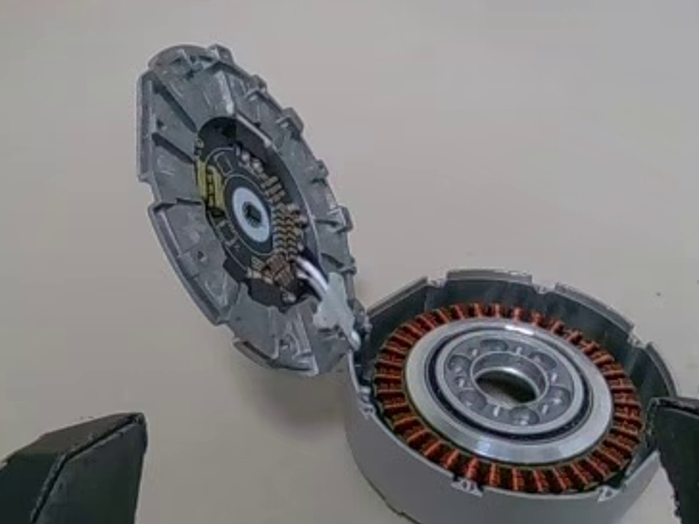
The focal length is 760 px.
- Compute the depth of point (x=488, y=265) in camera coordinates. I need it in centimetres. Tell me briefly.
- The distance between the lens and point (x=488, y=265) is 26.8cm.
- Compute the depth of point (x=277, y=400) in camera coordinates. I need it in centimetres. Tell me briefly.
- The distance between the lens and point (x=277, y=400) is 21.1cm.
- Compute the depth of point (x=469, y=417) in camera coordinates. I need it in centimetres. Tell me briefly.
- The distance between the lens and point (x=469, y=417) is 17.7cm.
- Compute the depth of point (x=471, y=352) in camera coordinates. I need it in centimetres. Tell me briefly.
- The distance between the lens and point (x=471, y=352) is 19.8cm.
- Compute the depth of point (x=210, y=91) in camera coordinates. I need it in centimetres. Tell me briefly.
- The distance between the lens and point (x=210, y=91) is 18.3cm.
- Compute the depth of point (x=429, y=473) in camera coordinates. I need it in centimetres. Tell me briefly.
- The distance between the lens and point (x=429, y=473) is 16.6cm.
